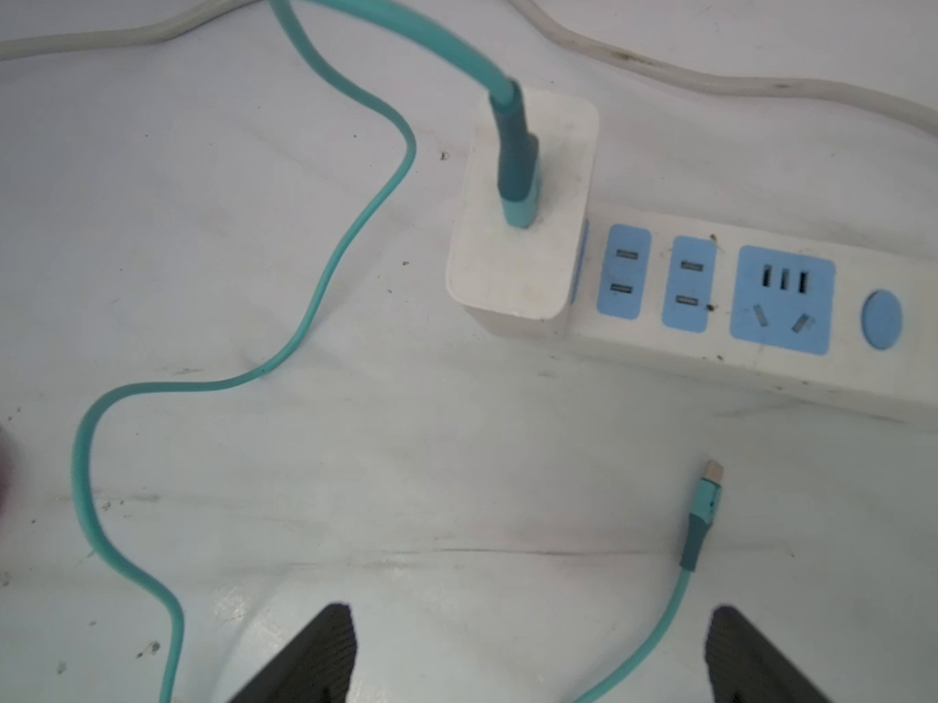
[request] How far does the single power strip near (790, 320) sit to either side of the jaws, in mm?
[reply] 92 mm to the right
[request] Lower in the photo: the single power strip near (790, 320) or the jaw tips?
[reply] the jaw tips
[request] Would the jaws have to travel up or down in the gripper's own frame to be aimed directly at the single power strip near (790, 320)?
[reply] up
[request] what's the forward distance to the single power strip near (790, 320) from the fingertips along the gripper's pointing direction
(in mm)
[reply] 94 mm
